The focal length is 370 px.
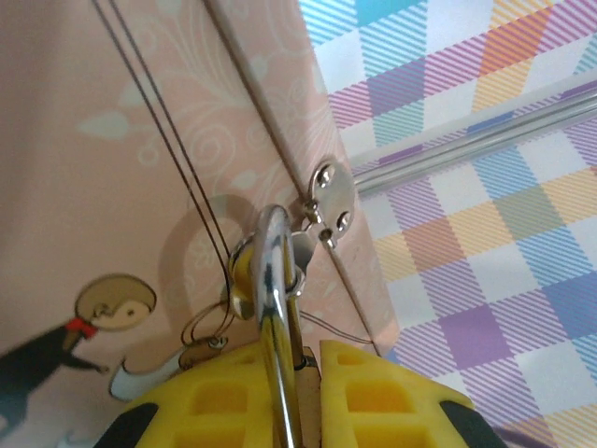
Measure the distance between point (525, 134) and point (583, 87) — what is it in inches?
4.71

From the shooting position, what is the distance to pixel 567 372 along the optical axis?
1.841 ft

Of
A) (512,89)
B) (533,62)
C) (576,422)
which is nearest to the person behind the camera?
(576,422)

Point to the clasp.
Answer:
[329,189]

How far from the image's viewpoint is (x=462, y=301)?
2.099 ft

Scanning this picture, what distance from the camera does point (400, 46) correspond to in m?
0.498

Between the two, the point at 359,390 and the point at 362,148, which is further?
the point at 362,148

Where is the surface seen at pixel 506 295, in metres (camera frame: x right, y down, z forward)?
(0.356, 0.122, 0.625)

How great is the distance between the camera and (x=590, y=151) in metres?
0.677

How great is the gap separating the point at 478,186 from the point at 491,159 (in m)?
0.065

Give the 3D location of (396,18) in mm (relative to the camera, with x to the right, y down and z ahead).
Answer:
(123, -259, 459)

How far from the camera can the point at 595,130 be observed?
0.689 meters

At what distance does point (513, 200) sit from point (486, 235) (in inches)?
3.43

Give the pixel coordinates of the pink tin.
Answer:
(112, 140)

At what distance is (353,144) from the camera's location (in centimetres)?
66.6

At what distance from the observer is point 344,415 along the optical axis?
0.060m

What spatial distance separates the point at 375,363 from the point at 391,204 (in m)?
0.690

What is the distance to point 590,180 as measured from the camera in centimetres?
65.8

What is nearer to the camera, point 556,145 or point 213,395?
point 213,395
